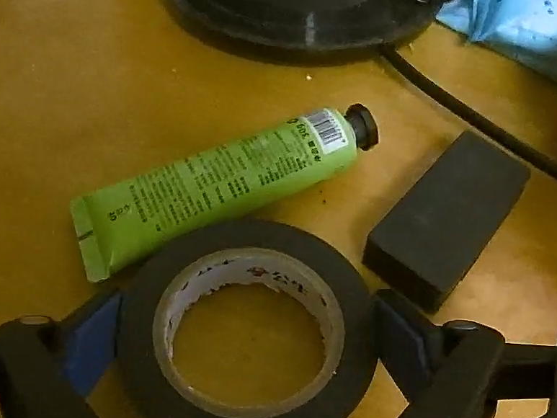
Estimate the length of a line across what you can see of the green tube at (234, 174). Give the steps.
Real span ≈ 11.0 cm
Opposite edges: (79, 244), (370, 113)
Apparent span = √((370 − 79)² + (244 − 113)²) = 319 px
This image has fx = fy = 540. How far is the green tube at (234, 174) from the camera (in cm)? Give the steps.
Distance from the camera = focal length × real span ÷ apparent span = 540 × 11.0 ÷ 319 = 18.6 cm
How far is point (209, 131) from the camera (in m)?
0.21
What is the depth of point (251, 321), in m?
0.16
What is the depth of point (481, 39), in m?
0.23
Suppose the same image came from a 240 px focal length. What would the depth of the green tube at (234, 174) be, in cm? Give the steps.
Distance from the camera = focal length × real span ÷ apparent span = 240 × 11.0 ÷ 319 = 8.3 cm
